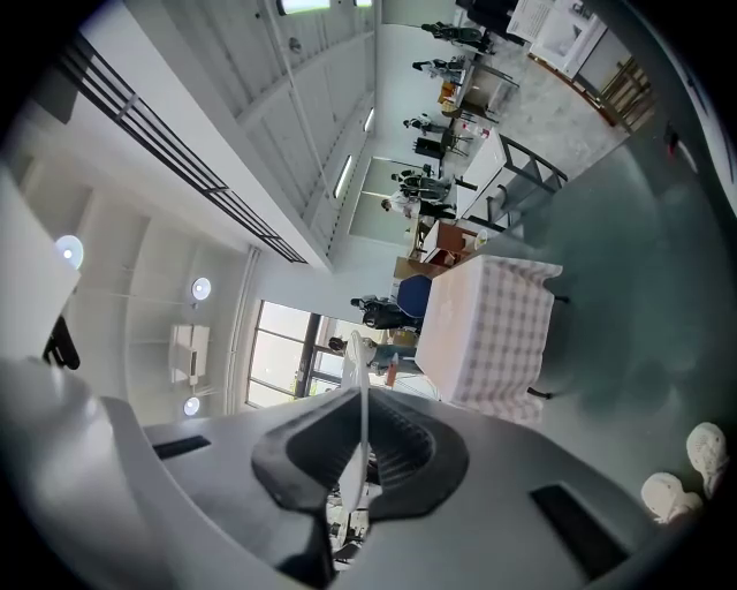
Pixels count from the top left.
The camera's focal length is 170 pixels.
which farther the table @ column 489, row 335 or point column 238, row 406 = Point column 238, row 406
point column 516, row 237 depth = 4 ft
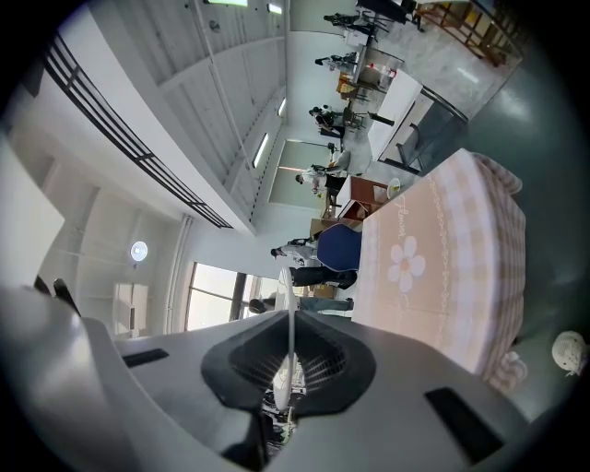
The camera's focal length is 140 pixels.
which farther point column 247, row 144 or point column 285, row 125 = Point column 285, row 125
point column 367, row 182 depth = 6 ft
